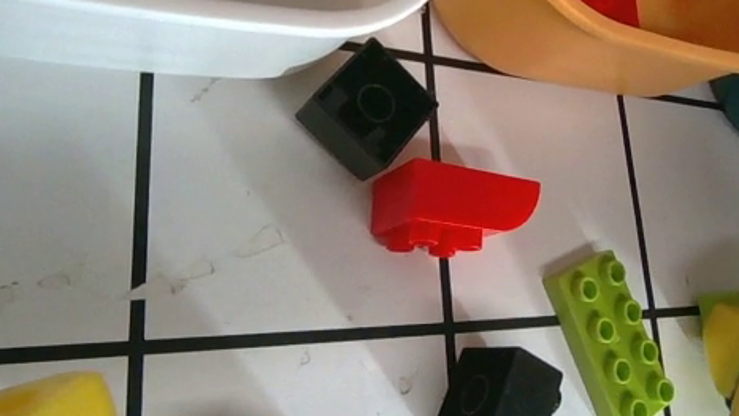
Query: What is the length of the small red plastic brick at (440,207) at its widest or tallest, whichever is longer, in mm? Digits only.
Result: 51
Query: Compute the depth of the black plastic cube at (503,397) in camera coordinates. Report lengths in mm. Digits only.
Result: 184
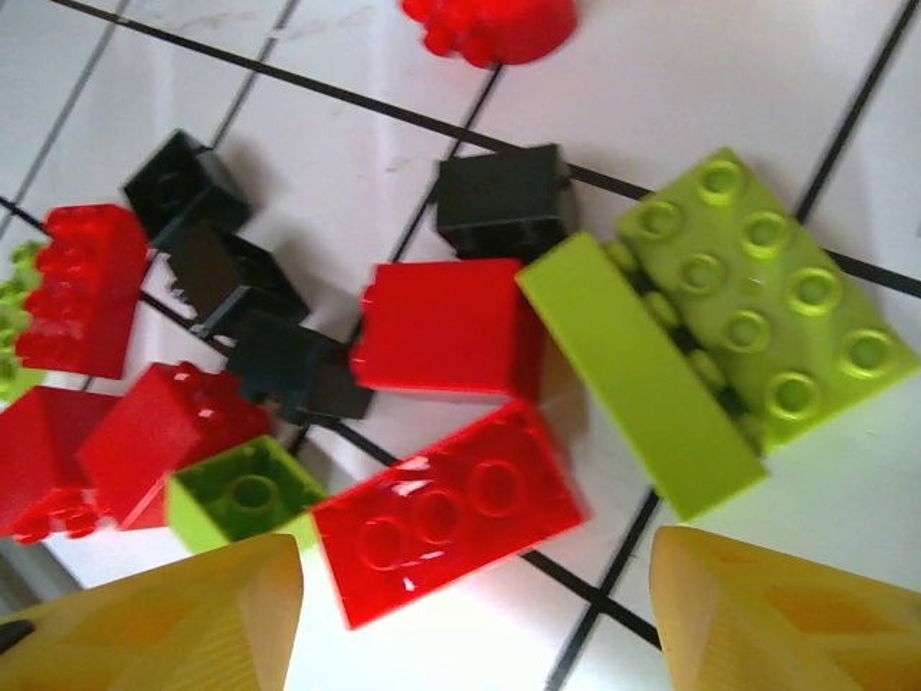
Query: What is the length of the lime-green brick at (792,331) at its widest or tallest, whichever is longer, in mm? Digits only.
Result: 61
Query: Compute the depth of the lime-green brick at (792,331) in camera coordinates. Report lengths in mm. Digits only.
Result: 118
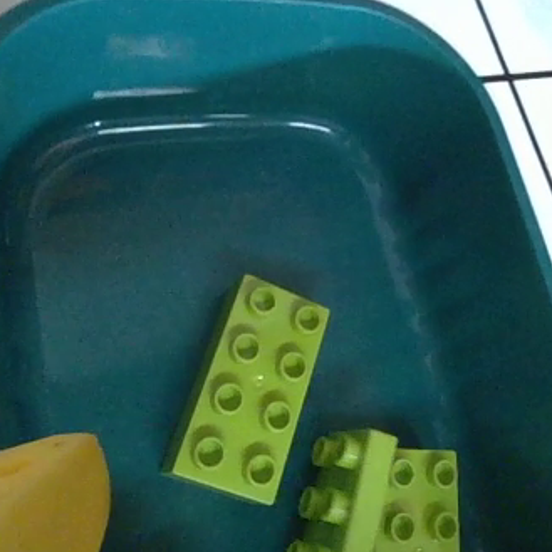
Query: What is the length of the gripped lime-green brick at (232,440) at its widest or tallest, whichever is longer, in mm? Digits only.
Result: 62
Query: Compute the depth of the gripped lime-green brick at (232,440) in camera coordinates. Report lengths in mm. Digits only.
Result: 194
